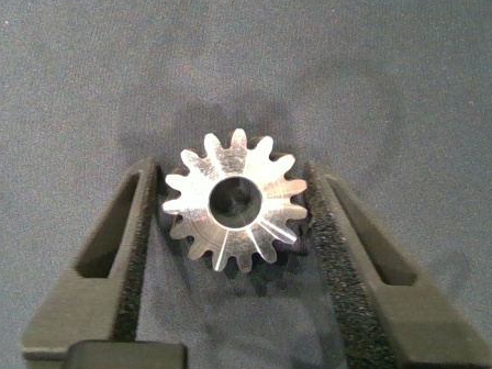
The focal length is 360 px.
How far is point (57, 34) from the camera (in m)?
0.122
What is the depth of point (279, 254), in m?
0.132
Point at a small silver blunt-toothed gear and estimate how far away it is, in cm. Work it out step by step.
Pixel: (215, 217)
Edges: (233, 255), (238, 128)
Span in the image = sqrt((238 - 233)^2 + (255 - 128)^2) = 127 px
Real span: about 3.6 cm
Distance = focal length * real span / span in the image = 360 * 3.6 / 127 = 10.2 cm
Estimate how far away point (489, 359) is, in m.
0.064
